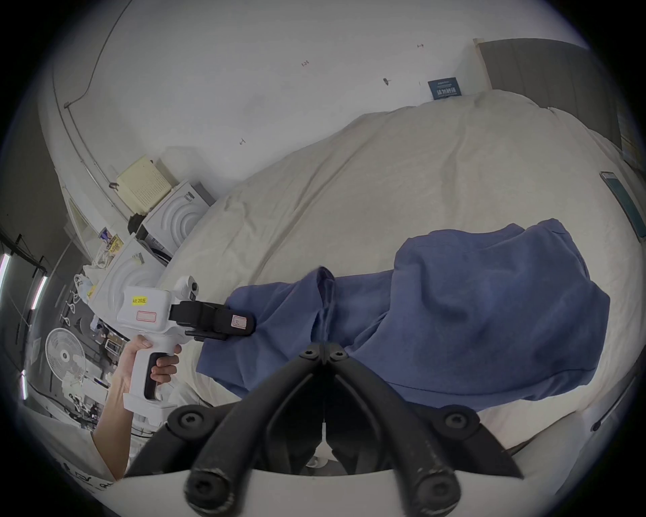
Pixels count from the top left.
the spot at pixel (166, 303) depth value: 20.7 cm
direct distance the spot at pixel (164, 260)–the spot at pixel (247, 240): 112.6 cm
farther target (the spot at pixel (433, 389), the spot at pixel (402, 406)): the spot at pixel (433, 389)
